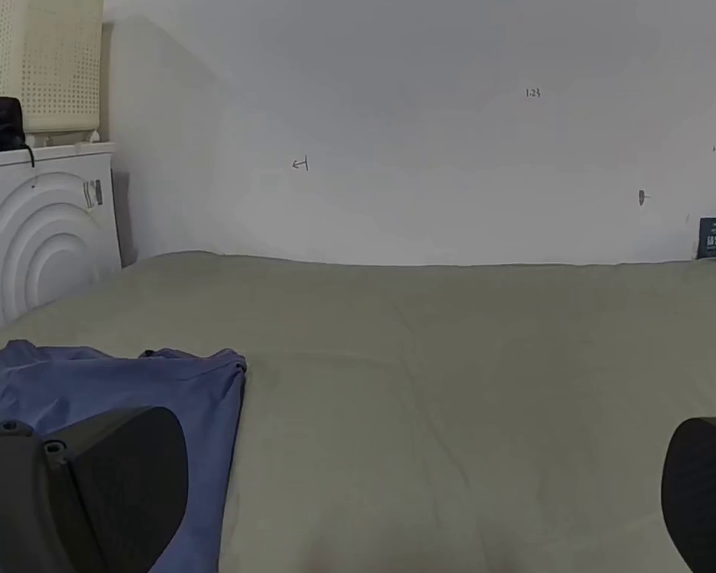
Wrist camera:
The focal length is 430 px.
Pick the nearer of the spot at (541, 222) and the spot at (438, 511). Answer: The spot at (438, 511).
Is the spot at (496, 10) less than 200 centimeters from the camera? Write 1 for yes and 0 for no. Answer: 1
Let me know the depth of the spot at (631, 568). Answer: Around 24.2 centimeters.
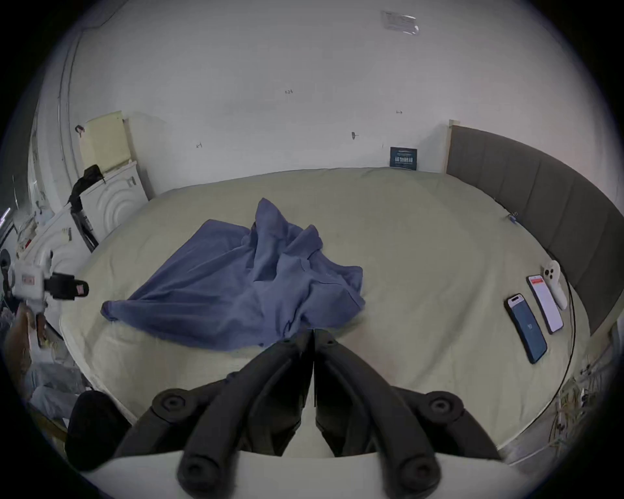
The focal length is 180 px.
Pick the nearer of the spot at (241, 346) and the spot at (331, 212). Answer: The spot at (241, 346).
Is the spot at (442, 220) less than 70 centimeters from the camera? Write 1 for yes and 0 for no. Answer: 1
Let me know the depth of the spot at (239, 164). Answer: Around 101.9 centimeters.
